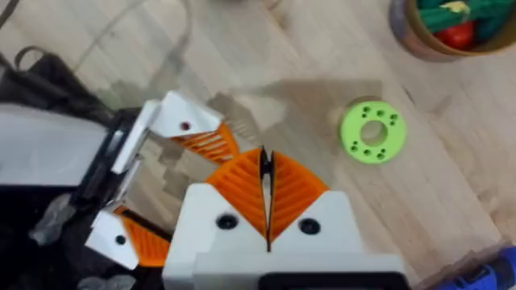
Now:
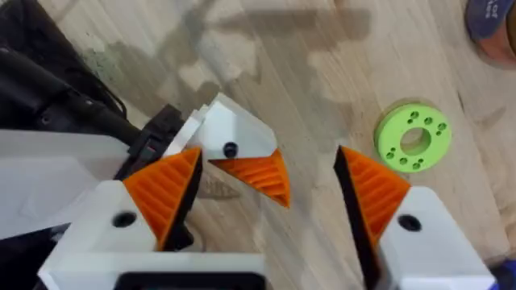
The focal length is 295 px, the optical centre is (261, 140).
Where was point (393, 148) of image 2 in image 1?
[355, 142]
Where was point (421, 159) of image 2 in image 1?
[383, 150]
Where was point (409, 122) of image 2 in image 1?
[364, 116]
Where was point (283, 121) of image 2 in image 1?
[256, 129]
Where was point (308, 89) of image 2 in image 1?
[273, 99]
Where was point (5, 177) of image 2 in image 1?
[19, 136]
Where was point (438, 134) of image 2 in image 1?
[392, 124]
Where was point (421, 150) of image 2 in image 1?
[381, 141]
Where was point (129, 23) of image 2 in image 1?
[127, 65]
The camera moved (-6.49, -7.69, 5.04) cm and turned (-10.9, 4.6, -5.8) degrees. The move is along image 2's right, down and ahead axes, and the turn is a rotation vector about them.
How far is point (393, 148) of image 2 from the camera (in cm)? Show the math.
In image 1: (355, 142)
Lens distortion: small
Without the rotation = (355, 142) rotated by (10.9, -4.6, 5.8) degrees = (333, 94)
Parallax in x = 333 - 393 = -60 px
Pixels from centre = 333 - 261 = 72 px
Depth = (focal length × move right - pixels from centre × move ahead) / parallax = (295 × (-6.49) - 72 × 5.04) / (-60) = (-1914.55 - 362.88) / (-60) = -2277.43 / (-60) = 38.0 cm
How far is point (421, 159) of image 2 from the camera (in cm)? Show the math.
In image 1: (383, 150)
Lens distortion: small
Without the rotation = (383, 150) rotated by (10.9, -4.6, 5.8) degrees = (358, 105)
Parallax in x = 358 - 421 = -63 px
Pixels from centre = 358 - 261 = 97 px
Depth = (focal length × move right - pixels from centre × move ahead) / parallax = (295 × (-6.49) - 97 × 5.04) / (-63) = (-1914.55 - 488.88) / (-63) = -2403.43 / (-63) = 38.1 cm
